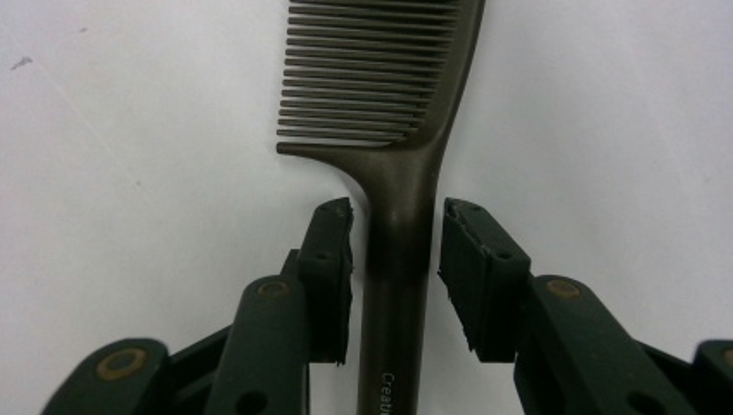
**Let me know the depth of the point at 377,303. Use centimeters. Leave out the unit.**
9.1

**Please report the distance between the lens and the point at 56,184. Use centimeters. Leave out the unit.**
10.8

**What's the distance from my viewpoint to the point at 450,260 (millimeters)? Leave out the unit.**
86

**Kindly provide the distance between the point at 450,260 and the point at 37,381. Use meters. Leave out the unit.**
0.138

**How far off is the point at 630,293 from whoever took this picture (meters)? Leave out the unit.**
0.126

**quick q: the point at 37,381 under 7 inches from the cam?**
Yes

